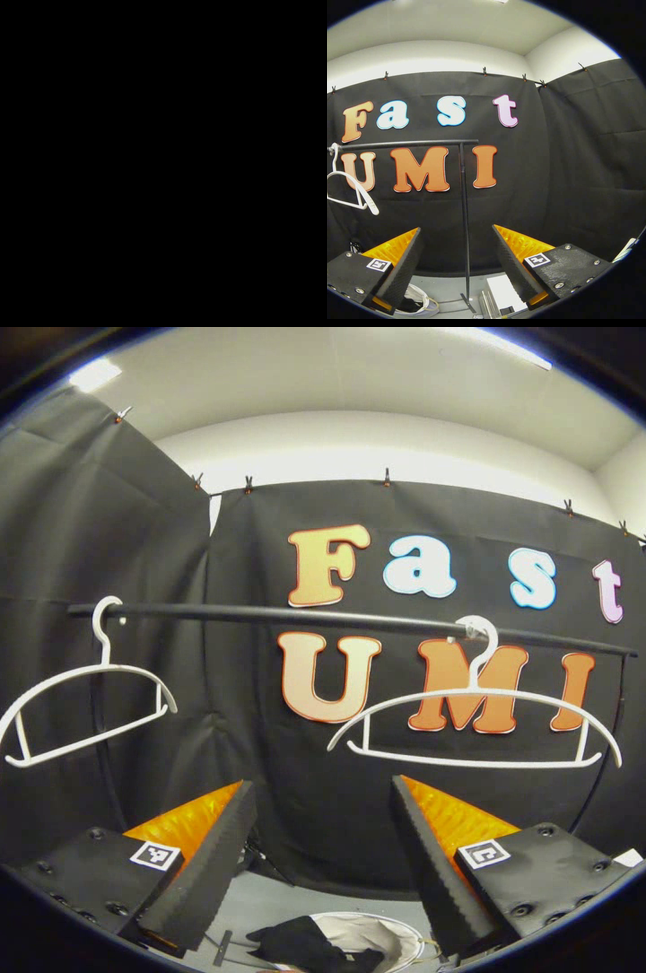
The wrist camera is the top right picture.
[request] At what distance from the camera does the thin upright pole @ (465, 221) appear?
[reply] about 0.466 metres
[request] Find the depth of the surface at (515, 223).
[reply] about 1.034 metres
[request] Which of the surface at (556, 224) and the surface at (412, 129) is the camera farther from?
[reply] the surface at (556, 224)
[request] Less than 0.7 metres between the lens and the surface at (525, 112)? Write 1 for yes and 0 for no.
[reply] 0
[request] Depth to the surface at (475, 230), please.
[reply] about 0.925 metres
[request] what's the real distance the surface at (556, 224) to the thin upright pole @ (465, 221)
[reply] about 1.031 metres
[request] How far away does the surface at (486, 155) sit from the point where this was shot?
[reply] about 1.001 metres
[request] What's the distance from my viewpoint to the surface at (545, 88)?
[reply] about 1.232 metres
